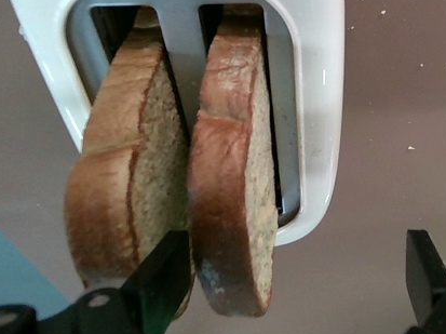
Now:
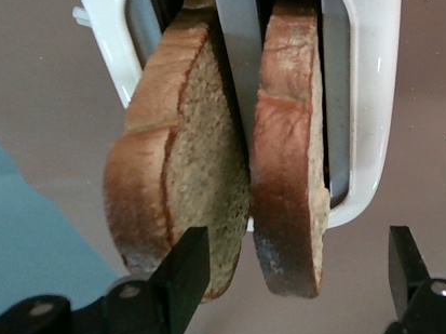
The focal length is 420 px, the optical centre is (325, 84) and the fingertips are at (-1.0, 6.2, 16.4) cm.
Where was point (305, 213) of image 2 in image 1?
[242, 232]
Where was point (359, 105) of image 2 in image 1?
[305, 122]
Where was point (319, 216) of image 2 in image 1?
[264, 234]
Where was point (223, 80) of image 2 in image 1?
[175, 99]
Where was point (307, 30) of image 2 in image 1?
[249, 51]
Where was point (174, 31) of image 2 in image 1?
[128, 51]
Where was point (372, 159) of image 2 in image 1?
[322, 175]
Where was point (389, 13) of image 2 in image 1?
[331, 33]
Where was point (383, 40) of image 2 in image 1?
[327, 59]
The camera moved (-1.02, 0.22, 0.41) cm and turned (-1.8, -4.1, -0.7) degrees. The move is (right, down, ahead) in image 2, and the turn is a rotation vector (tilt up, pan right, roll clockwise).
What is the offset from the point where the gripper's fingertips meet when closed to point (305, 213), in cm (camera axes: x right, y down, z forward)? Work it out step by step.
Match in image 1: (242, 232)
Lens distortion: small
Corrected for the turn = (242, 232) rotated by (1.8, 4.1, 0.7) degrees = (272, 215)
Parallax in x = 272 - 305 = -33 px
Pixels from centre = 272 - 325 = -53 px
Depth = (focal length * move right - pixels from centre * move ahead) / parallax = (420 * (-1.02) - (-53) * 0.41) / (-33) = (-428.4 - (-21.73)) / (-33) = -406.67 / (-33) = 12.3 cm
Right of the camera = (x - centre x) * depth / focal length = (305 - 325) * 12.3 / 420 = -0.6 cm
Down from the camera = (y - centre y) * depth / focal length = (213 - 84) * 12.3 / 420 = 3.8 cm
From the fingertips = (right, down, depth) - fingertips = (-0.6, 3.8, 12.3) - (-1.0, 6.2, 16.4) = (0.4, -2.4, -4.1) cm
Would the fingertips close on that exact spot? no
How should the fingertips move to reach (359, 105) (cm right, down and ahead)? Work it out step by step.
Match in image 1: (305, 122)
Lens distortion: small
Corrected for the turn = (305, 122) rotated by (1.8, 4.1, 0.7) degrees = (335, 109)
Parallax in x = 335 - 359 = -24 px
Pixels from centre = 335 - 325 = 10 px
Depth = (focal length * move right - pixels from centre * move ahead) / parallax = (420 * (-1.02) - 10 * 0.41) / (-24) = (-428.4 - 4.1) / (-24) = -432.5 / (-24) = 18.0 cm
Right of the camera = (x - centre x) * depth / focal length = (359 - 325) * 18.0 / 420 = 1.5 cm
Down from the camera = (y - centre y) * depth / focal length = (105 - 84) * 18.0 / 420 = 0.9 cm
From the fingertips = (right, down, depth) - fingertips = (1.5, 0.9, 18.0) - (-1.0, 6.2, 16.4) = (2.5, -5.3, 1.6) cm
Would the fingertips close on that exact spot? no
